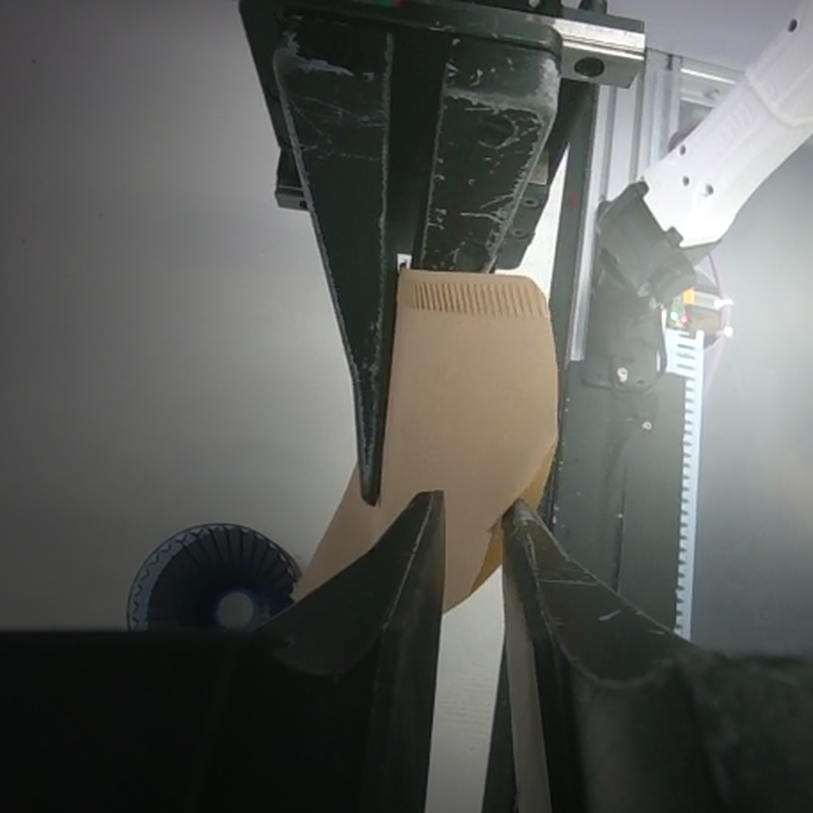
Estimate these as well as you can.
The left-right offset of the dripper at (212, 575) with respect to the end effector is 6.6 inches left.
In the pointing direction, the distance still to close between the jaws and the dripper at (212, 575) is 5.3 inches.
